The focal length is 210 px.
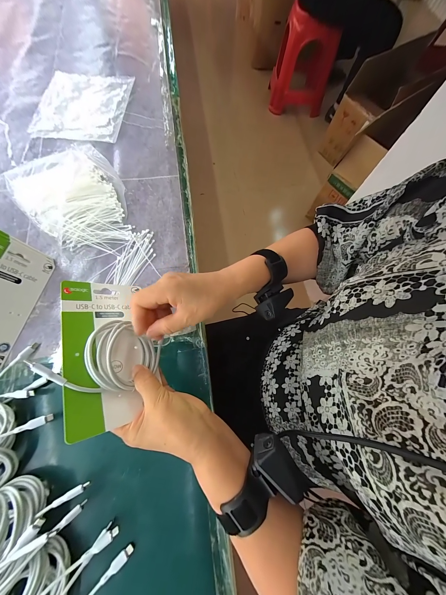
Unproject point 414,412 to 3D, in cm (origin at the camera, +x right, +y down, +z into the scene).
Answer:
(15.5, 9.3, 17.0)

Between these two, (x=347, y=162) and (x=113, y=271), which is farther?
(x=347, y=162)

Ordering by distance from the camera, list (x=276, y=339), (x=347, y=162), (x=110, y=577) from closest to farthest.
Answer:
(x=110, y=577) < (x=276, y=339) < (x=347, y=162)

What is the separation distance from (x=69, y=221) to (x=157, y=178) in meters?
0.19

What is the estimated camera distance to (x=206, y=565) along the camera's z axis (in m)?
0.27

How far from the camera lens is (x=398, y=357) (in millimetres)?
192

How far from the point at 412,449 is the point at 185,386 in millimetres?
263

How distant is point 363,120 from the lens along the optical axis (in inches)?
48.14

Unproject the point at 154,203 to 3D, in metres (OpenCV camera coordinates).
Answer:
(-0.138, -0.188, 0.425)

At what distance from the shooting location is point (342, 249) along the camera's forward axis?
30.1 cm

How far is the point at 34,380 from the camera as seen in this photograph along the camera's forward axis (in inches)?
12.51

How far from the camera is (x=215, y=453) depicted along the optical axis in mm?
210

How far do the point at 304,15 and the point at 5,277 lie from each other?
7.343ft

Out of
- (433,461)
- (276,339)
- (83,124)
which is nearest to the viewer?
(433,461)

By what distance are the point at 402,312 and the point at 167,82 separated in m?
0.72

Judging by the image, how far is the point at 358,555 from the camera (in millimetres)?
181

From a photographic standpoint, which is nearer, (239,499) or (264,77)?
(239,499)

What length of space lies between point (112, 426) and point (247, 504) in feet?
0.50

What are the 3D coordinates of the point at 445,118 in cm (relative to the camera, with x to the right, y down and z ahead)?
(54.7, -44.1, 51.9)

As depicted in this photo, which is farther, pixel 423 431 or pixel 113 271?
pixel 113 271

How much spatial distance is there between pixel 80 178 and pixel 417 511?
0.61 m

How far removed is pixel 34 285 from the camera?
1.146ft

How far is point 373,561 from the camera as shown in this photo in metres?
0.17
